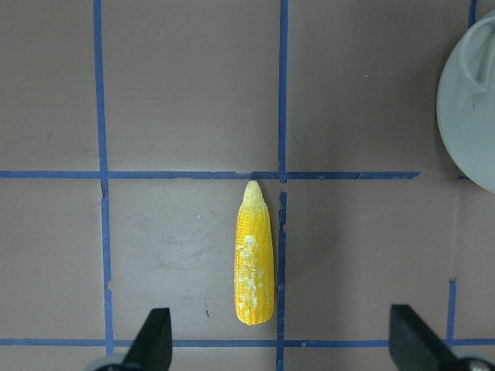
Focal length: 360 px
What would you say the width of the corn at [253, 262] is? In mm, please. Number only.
48
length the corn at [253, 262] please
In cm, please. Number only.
18.2
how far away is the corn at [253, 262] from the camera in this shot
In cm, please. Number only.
44.8
